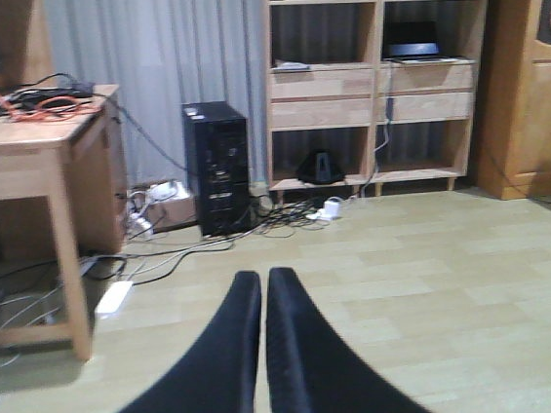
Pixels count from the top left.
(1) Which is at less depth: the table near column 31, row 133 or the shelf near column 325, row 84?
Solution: table
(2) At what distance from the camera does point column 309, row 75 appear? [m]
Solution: 2.48
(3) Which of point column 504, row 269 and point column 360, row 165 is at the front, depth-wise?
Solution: point column 504, row 269
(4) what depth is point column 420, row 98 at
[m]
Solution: 2.63
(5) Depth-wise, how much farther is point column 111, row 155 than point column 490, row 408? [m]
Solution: 0.80
